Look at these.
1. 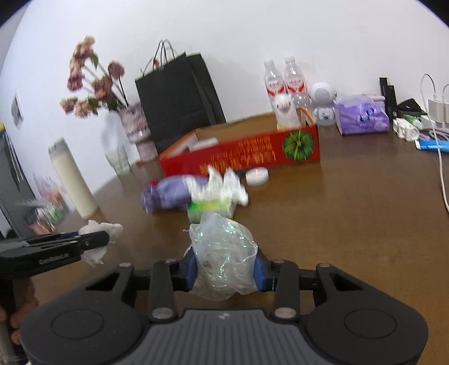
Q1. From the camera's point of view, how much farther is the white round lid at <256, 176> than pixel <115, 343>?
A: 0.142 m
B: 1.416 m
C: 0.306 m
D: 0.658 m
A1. C: 0.306 m

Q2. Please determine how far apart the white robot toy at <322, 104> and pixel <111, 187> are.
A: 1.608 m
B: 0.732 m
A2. B: 0.732 m

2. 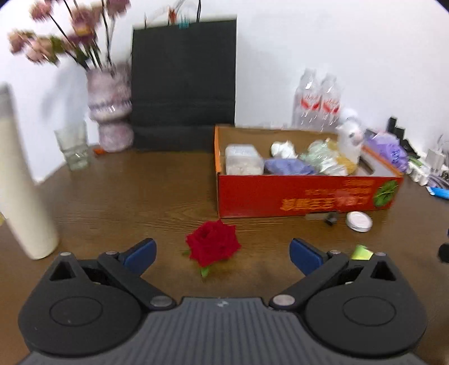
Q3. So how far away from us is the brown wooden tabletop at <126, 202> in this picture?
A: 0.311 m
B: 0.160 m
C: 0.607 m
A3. A: 0.311 m

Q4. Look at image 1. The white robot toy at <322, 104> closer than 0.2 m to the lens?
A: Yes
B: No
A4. B: No

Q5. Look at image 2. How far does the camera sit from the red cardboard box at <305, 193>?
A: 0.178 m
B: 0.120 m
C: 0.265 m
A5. C: 0.265 m

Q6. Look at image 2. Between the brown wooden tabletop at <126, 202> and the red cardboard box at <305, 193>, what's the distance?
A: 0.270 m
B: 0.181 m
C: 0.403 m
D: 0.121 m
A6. A: 0.270 m

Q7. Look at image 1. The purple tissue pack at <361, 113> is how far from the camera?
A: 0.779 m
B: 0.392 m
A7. B: 0.392 m

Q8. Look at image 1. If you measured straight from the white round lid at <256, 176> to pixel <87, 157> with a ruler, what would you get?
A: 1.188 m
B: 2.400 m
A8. A: 1.188 m

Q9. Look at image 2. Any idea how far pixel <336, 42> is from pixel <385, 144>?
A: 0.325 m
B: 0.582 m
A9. A: 0.325 m

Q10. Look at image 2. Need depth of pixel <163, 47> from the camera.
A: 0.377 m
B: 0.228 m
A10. A: 0.377 m

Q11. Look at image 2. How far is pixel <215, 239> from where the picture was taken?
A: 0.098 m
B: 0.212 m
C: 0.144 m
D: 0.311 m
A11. B: 0.212 m

